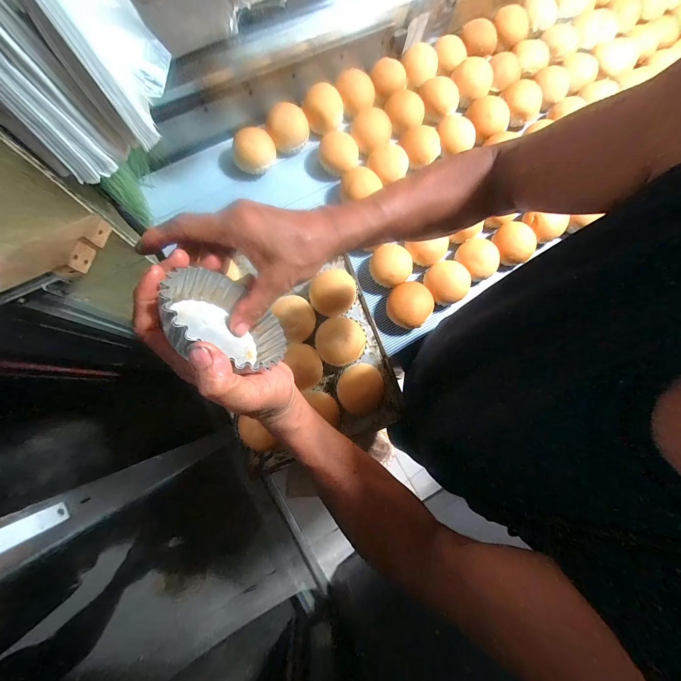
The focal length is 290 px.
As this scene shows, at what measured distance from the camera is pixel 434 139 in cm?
63.9

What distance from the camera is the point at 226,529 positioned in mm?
1114

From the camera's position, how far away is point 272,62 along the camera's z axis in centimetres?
58.0

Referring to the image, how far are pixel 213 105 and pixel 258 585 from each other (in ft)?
5.019

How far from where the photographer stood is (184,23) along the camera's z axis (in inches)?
18.45

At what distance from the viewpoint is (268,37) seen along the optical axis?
0.559m

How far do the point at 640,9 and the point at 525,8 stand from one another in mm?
331

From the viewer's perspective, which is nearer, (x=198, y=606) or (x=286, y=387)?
(x=286, y=387)

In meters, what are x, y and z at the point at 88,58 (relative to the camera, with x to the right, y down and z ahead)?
(-0.256, -0.286, 0.296)

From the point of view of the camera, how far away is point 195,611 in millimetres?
1040

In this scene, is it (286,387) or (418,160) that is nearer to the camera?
(286,387)

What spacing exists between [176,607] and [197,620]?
94 mm

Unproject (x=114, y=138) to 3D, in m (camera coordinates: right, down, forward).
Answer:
(-0.295, -0.264, 0.381)

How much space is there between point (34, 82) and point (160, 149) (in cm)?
34.5

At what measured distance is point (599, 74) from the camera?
2.264ft

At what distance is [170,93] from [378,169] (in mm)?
417

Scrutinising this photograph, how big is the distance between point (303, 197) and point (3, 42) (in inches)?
18.69

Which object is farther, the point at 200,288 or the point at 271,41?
the point at 271,41

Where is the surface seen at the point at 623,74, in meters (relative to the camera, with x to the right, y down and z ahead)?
(0.679, -0.639, 0.701)

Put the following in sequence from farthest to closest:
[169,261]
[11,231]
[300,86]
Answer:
[300,86]
[11,231]
[169,261]

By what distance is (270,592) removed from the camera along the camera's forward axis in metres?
1.127

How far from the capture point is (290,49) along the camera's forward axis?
1.880 feet

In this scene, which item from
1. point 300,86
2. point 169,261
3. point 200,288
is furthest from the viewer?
point 300,86
